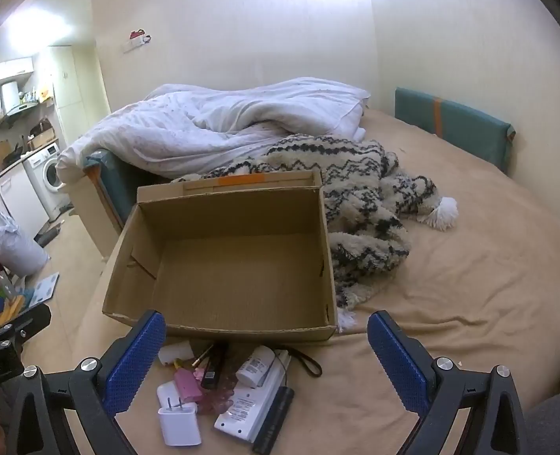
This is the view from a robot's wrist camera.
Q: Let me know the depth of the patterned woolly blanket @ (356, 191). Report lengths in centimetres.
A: 44.4 centimetres
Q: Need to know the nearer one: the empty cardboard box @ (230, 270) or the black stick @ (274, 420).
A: The black stick
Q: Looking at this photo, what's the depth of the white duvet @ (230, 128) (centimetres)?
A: 80.1 centimetres
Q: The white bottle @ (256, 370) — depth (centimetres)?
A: 23.1 centimetres
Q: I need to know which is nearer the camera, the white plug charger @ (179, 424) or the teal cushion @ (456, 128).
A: The white plug charger
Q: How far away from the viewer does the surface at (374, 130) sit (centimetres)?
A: 114.0 centimetres
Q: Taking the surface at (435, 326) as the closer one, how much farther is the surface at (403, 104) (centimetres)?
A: 102.7 centimetres
